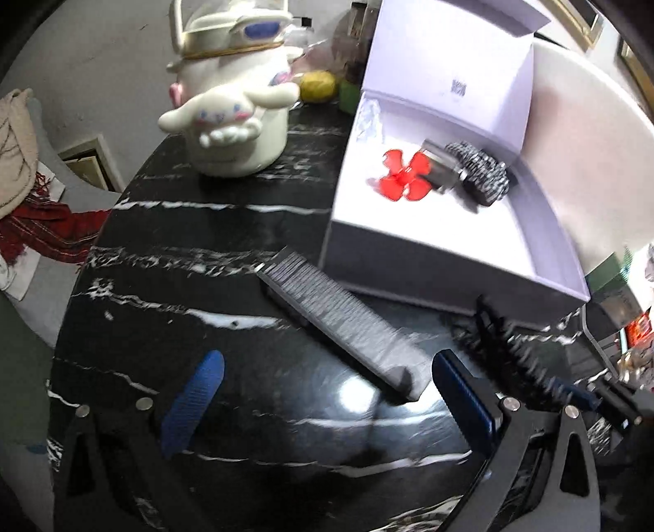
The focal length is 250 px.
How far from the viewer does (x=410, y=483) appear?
101 mm

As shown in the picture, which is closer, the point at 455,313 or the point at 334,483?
the point at 334,483

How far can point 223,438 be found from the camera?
0.351ft

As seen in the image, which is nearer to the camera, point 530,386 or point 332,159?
point 530,386

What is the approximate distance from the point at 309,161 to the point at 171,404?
0.237 m

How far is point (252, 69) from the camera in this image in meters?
0.129

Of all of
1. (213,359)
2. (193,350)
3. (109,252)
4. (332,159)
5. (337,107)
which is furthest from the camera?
(337,107)

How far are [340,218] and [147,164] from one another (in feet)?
0.844

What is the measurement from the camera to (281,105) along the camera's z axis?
0.474ft

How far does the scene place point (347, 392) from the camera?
0.131 meters

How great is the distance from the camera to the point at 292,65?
0.252 m

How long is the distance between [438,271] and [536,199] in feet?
0.690

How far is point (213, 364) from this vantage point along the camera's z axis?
0.096 meters

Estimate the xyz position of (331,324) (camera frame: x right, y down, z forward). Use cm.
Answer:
(0.3, 3.2, 13.4)

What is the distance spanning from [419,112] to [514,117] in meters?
0.139

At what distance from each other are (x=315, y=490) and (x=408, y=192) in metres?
0.237

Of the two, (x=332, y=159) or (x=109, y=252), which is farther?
(x=332, y=159)

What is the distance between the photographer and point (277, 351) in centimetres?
14.0

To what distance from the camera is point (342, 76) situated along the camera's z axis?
0.964 ft

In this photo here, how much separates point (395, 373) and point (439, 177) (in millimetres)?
189

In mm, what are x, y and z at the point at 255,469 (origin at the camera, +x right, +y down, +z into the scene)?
(-39, 109, 100)

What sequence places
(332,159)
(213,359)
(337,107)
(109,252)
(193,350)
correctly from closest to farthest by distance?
(213,359) → (193,350) → (109,252) → (332,159) → (337,107)

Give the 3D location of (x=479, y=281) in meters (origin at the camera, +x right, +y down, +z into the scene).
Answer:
(0.094, 0.009, 0.135)
